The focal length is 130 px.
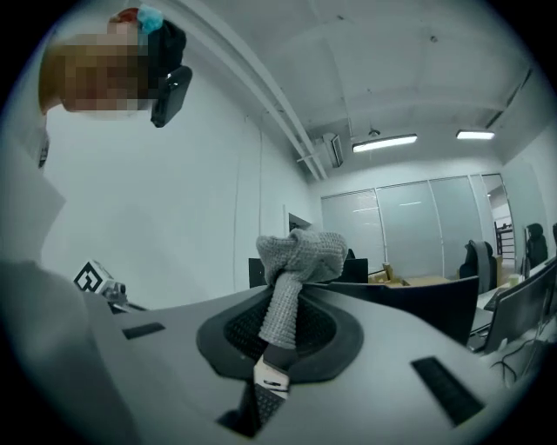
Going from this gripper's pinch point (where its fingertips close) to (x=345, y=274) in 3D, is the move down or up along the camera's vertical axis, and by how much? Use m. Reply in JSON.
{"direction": "down", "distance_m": 0.171}

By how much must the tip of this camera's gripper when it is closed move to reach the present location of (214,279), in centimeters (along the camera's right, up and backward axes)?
(-44.9, -35.0, -71.6)

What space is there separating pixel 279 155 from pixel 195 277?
1.97 m

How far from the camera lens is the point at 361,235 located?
2326 mm

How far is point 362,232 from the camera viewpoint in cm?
232.5

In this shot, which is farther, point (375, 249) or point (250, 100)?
point (375, 249)

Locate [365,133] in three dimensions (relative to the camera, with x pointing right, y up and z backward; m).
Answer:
(1.850, 1.907, -2.227)

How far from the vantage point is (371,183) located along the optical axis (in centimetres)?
233.4

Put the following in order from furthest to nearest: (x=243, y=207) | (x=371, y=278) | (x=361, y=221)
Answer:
(x=361, y=221) → (x=371, y=278) → (x=243, y=207)

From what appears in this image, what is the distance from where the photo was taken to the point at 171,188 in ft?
2.13

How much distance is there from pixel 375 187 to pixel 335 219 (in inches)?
41.91

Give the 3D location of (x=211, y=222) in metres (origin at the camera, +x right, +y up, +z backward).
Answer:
(-0.482, -0.002, -0.874)

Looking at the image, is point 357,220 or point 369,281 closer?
point 369,281

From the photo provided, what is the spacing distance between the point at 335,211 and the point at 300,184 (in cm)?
93.2

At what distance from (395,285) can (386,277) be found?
219 millimetres

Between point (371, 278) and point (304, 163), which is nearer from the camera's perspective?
point (371, 278)

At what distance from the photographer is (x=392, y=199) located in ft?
6.82

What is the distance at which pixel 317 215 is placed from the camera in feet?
9.31

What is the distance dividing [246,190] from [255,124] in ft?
3.38

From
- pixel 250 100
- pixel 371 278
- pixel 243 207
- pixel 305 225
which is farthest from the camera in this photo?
pixel 305 225

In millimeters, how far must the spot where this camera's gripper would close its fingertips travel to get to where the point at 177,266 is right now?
811

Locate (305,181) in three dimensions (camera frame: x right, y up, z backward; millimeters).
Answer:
(569, 924, -2896)

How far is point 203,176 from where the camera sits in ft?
2.77

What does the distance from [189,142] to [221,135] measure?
14.21 inches

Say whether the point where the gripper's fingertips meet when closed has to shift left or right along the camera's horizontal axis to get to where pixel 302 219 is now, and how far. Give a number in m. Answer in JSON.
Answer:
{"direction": "right", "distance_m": 0.414}

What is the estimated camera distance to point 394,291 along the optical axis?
0.19m

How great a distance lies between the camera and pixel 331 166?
9.116ft
